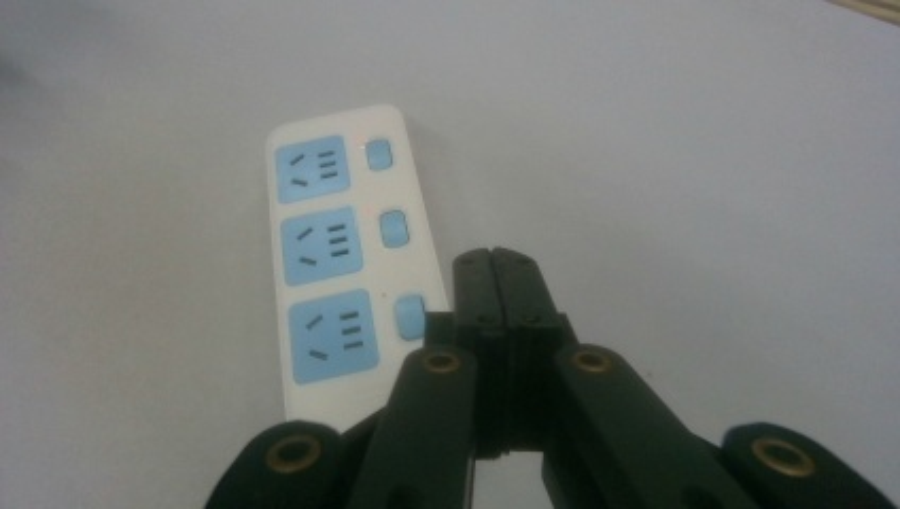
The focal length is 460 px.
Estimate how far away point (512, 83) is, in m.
0.28
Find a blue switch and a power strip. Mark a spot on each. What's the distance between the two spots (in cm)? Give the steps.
Blue switch: pixel (410, 304), depth ≈ 18.9 cm
Power strip: pixel (357, 270), depth ≈ 19.7 cm
Gap across the image ≈ 2.7 cm
Depth gap = 19.7 - 18.9 = 0.8 cm
Total distance = sqrt(gap across the image^2 + depth gap^2) = sqrt(2.7^2 + 0.8^2) = 2.8 cm
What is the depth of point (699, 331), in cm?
21.1
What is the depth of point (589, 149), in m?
0.26
